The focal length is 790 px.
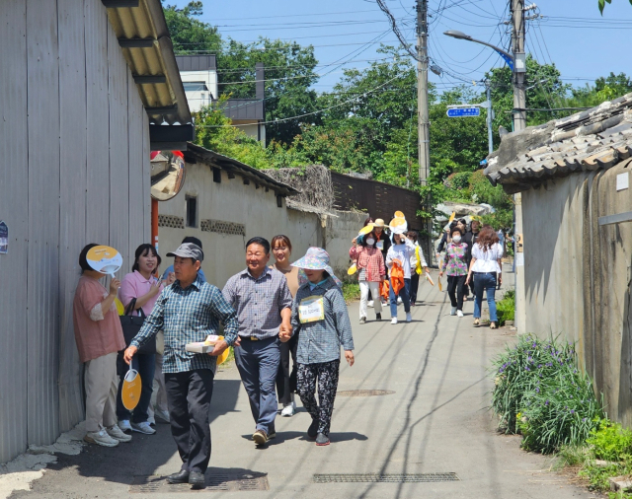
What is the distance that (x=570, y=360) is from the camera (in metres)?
7.17

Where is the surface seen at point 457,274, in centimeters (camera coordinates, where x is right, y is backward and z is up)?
(282, -1579, -50)

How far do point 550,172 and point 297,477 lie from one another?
361cm

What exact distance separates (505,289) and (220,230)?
8.96m

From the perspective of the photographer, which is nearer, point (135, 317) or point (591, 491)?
point (591, 491)

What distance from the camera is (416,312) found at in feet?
57.7

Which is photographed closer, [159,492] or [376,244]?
[159,492]

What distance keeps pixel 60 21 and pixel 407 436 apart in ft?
16.5

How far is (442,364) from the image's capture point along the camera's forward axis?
453 inches

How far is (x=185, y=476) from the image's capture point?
5.91 metres

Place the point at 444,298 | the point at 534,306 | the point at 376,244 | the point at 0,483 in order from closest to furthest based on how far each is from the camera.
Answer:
the point at 0,483
the point at 534,306
the point at 376,244
the point at 444,298

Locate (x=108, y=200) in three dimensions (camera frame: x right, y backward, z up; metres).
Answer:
(-2.22, -8.46, 0.52)

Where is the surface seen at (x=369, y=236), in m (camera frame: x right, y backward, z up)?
(1.06, -15.59, 0.26)

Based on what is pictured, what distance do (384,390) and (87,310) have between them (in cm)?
438

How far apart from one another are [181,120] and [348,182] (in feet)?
47.5

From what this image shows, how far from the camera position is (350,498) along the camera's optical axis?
18.2 feet

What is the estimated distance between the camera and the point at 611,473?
5.58 meters

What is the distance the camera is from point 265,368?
7.31 meters

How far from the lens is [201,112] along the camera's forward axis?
30188 millimetres

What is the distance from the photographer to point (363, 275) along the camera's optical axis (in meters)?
15.4

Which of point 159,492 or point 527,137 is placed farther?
point 527,137

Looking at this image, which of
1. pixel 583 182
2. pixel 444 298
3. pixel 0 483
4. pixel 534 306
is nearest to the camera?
pixel 0 483

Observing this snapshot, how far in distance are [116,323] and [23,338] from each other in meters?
1.07
